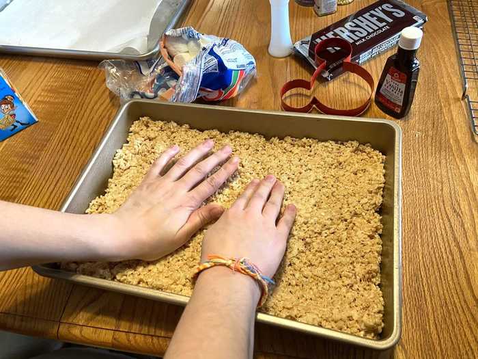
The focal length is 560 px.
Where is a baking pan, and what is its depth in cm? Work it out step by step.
Location: (265, 127)
Opposite edges: (91, 160), (399, 220)
Size in pixels = √((399 − 91)² + (220 − 160)²) = 314 px
Physical size ≈ 37.3 cm
Depth = focal length × physical size / size in pixels = 560 × 37.3 / 314 = 66.5 cm
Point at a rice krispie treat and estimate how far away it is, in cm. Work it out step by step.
Location: (316, 235)
Opposite edges: (114, 178), (379, 251)
Size in pixels = √((379 − 114)² + (251 − 178)²) = 275 px
Physical size ≈ 30.5 cm
Depth = focal length × physical size / size in pixels = 560 × 30.5 / 275 = 62.1 cm
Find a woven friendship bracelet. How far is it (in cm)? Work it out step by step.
Location: (240, 269)
Opposite edges: (207, 259), (272, 284)
Size in pixels = √((272 − 207)² + (284 − 259)²) = 70 px
Physical size ≈ 6.8 cm
Depth = focal length × physical size / size in pixels = 560 × 6.8 / 70 = 54.4 cm
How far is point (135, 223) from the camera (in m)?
0.603
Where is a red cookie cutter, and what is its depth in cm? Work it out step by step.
Location: (328, 63)
Opposite edges: (297, 111), (351, 46)
Size in pixels = √((351 − 297)² + (111 − 46)²) = 85 px
Physical size ≈ 11.4 cm
Depth = focal length × physical size / size in pixels = 560 × 11.4 / 85 = 75.1 cm
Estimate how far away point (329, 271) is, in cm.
59.3
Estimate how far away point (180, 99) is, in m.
0.726
